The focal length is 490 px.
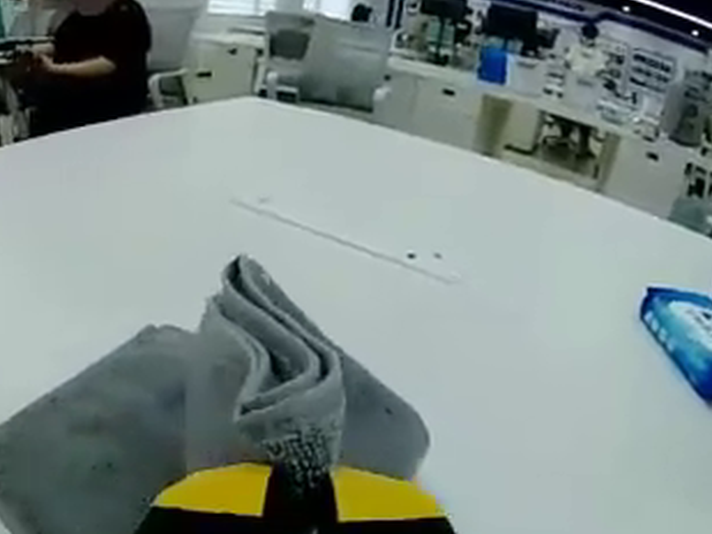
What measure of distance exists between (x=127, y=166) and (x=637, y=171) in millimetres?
2478

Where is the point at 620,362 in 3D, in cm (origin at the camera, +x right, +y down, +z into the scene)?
(25.6, 9.3, 41.4)

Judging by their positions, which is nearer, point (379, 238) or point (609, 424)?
point (609, 424)

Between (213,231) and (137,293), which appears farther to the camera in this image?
(213,231)

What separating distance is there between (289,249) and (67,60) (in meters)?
1.94

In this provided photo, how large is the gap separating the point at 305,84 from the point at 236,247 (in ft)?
7.04

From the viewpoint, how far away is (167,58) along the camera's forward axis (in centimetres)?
208.2

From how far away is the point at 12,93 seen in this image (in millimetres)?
1670

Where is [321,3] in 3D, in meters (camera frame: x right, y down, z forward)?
(-0.357, -3.293, 5.452)

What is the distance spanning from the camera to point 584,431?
0.33 metres

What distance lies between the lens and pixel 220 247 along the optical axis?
1.582 ft

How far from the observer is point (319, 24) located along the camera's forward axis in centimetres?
242.4

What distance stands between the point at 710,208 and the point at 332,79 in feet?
7.20

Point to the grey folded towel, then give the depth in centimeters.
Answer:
(109, 443), 23.2 centimeters

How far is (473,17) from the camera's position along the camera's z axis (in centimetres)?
515.4

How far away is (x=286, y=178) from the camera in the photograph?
69.4cm

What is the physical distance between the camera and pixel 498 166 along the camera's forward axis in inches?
38.29

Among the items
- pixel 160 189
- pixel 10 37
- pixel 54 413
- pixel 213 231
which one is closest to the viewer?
pixel 54 413
